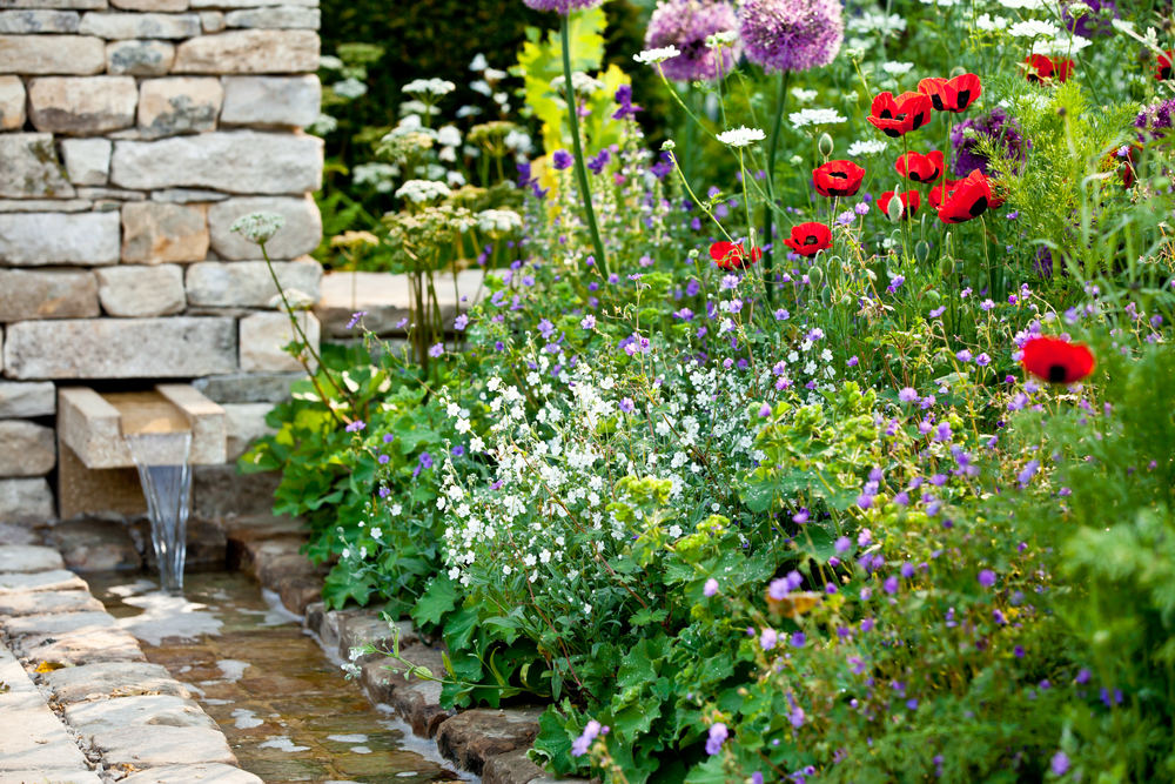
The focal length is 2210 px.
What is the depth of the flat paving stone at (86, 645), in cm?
592.2
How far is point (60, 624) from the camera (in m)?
6.297
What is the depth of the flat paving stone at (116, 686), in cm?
546.1
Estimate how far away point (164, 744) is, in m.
4.699
